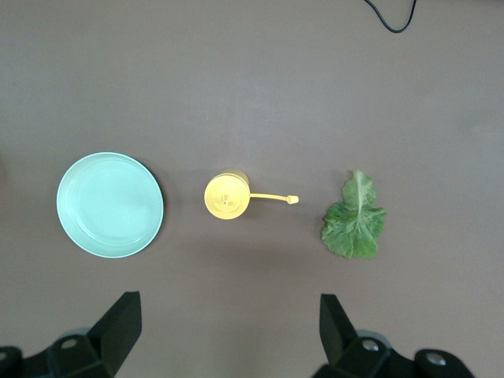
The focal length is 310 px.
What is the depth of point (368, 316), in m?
0.61
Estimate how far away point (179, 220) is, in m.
0.59
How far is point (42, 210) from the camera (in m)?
0.59
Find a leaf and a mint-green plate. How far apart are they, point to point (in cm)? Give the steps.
Leaf: pixel (352, 228), depth ≈ 56.9 cm
Mint-green plate: pixel (109, 201), depth ≈ 57.8 cm
Offset across the image ≈ 46.3 cm
Depth offset = 57.8 - 56.9 = 0.9 cm
Straight-line distance = sqrt(offset across the image^2 + depth offset^2) = sqrt(46.3^2 + 0.9^2) = 46.3 cm
